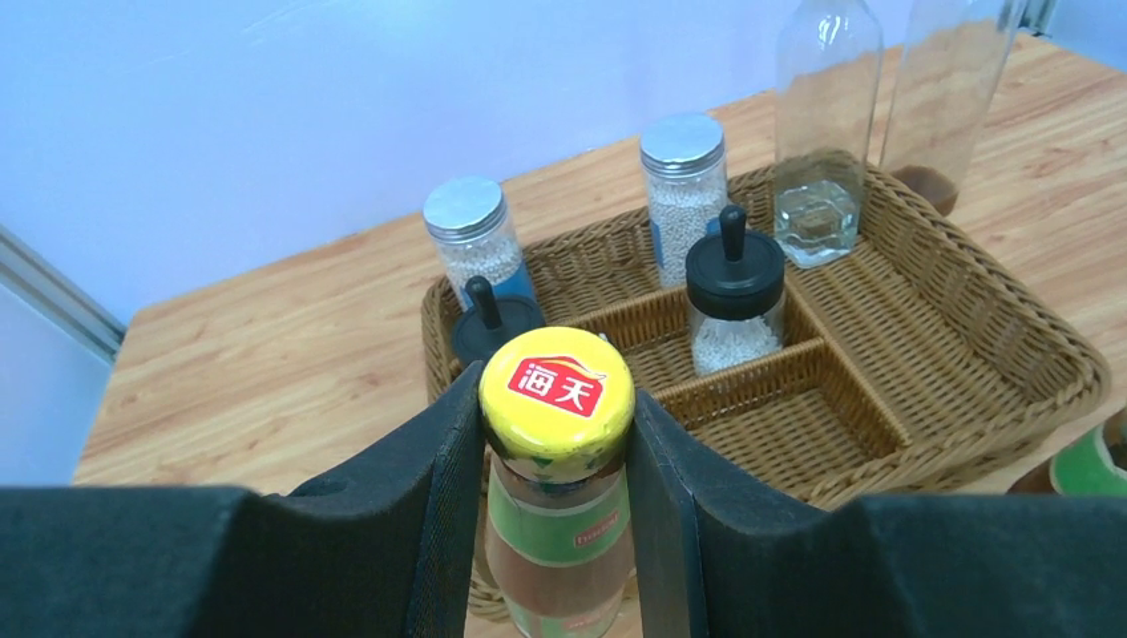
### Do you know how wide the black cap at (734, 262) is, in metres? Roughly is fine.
roughly 0.06 metres

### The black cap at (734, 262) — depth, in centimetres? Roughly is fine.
Around 36 centimetres.

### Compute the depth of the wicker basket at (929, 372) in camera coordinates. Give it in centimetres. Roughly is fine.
That's 40 centimetres.

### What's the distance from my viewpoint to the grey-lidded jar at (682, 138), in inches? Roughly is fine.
Roughly 15 inches.

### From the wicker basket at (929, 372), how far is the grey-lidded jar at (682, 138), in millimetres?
Best guess: 239 millimetres.

